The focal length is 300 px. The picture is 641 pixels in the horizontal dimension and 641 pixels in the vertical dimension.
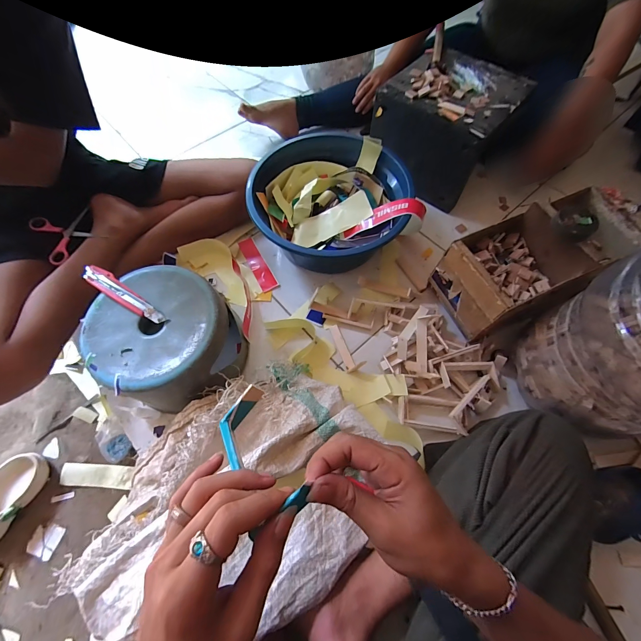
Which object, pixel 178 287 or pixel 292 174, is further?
pixel 292 174

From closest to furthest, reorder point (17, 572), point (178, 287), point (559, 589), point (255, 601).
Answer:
1. point (255, 601)
2. point (559, 589)
3. point (178, 287)
4. point (17, 572)

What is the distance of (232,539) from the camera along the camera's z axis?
0.596ft

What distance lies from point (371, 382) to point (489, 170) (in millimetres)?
650

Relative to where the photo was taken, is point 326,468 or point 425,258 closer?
point 326,468

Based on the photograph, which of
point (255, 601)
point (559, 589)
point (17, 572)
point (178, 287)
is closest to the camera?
point (255, 601)

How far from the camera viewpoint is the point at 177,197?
0.710 metres

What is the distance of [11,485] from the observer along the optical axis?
2.010ft

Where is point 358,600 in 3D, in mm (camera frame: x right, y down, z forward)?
(56, 408, 440)

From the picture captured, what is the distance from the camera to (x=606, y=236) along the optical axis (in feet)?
1.982

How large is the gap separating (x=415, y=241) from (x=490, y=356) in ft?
1.059

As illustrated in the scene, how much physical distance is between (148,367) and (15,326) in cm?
25.3

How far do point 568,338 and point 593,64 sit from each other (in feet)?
2.110

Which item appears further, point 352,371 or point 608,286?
point 352,371

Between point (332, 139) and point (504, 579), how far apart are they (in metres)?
0.795

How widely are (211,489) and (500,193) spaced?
924 mm

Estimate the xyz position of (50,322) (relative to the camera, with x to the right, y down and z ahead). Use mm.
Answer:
(-479, 3, 536)

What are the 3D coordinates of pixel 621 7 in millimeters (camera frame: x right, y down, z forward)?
(625, -651, 627)

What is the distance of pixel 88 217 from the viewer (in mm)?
666

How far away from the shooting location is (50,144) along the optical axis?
53.9cm

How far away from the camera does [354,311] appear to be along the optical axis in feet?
2.209

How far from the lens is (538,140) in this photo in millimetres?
720

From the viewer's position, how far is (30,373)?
498 mm
